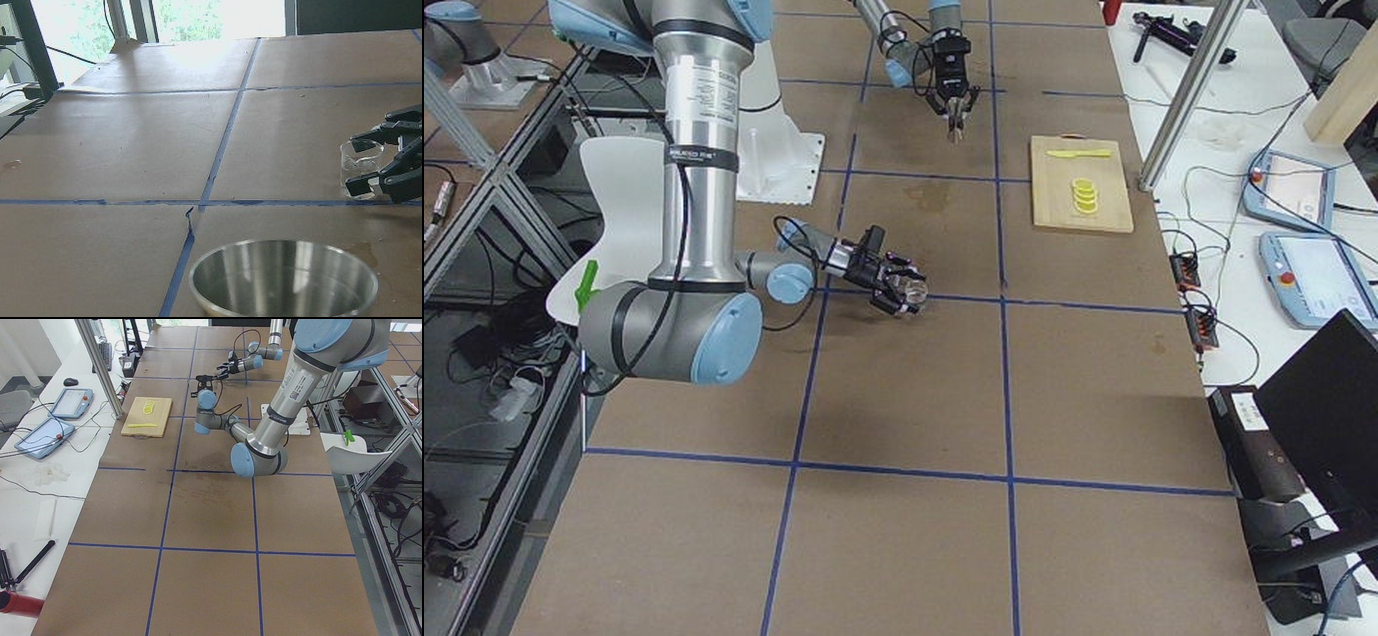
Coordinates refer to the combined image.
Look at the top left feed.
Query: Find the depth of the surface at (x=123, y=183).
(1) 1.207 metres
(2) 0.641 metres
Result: (2)
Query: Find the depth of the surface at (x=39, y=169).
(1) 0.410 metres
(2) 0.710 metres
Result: (2)
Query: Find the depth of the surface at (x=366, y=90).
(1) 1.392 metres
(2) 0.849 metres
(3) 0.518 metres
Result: (2)
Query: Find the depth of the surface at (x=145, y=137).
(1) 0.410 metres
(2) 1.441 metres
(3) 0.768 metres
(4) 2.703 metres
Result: (3)
